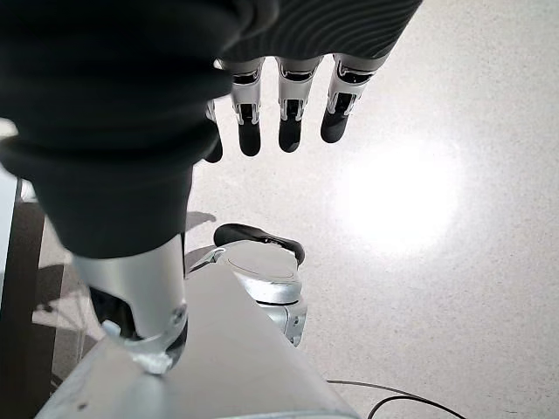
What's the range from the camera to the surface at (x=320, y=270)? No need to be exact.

62 centimeters

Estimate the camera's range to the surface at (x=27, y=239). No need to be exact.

58 centimeters

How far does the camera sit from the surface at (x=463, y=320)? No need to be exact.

58 centimeters

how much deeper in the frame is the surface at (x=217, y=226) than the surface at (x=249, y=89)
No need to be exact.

52 centimeters

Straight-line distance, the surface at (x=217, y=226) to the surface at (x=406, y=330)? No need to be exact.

49 centimeters

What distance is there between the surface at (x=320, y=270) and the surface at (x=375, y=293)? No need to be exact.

13 centimeters

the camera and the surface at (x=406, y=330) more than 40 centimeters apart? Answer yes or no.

yes

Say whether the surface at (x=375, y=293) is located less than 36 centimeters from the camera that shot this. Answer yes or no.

no

